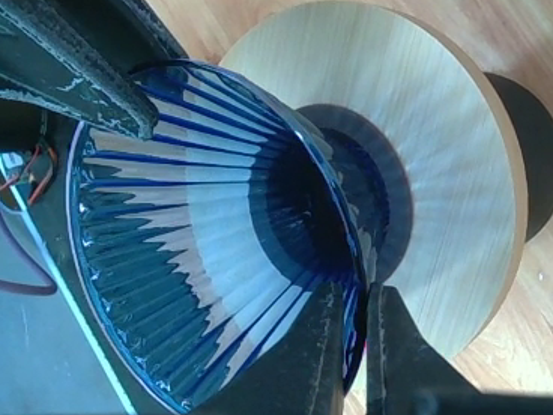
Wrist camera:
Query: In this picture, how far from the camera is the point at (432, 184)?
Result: Close to 17.3 centimeters.
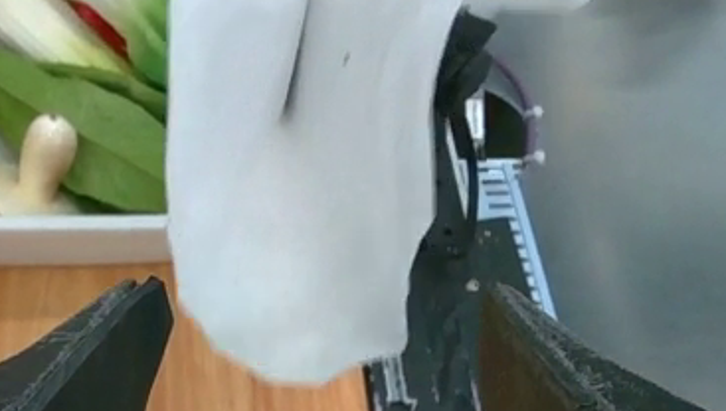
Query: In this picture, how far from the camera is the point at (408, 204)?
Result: Close to 11.8 centimeters.
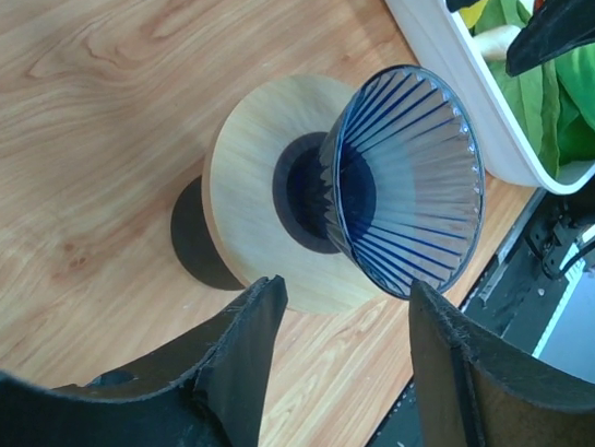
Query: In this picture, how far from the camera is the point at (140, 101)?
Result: Close to 34.2 centimeters.
